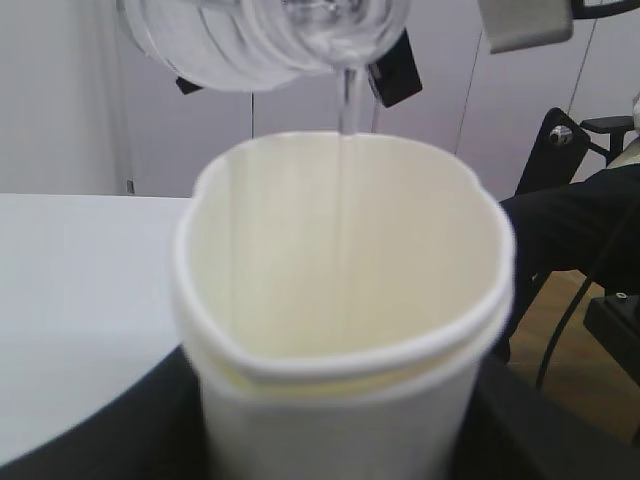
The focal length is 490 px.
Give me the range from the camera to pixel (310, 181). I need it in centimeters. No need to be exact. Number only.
12
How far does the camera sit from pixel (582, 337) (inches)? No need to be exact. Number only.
59
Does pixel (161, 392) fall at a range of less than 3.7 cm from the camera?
no
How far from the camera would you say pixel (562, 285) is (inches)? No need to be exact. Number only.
70
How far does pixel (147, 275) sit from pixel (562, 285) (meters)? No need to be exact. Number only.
1.72
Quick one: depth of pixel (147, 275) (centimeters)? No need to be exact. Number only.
39
